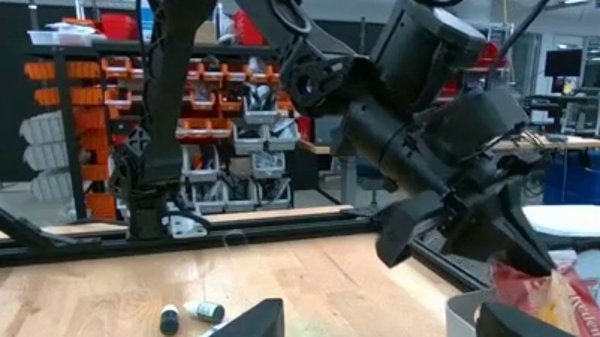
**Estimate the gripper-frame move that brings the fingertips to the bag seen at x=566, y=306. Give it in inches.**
Right: 5.9 in, down: 4.2 in, forward: 8.0 in

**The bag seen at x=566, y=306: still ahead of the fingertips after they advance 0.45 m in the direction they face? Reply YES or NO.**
NO

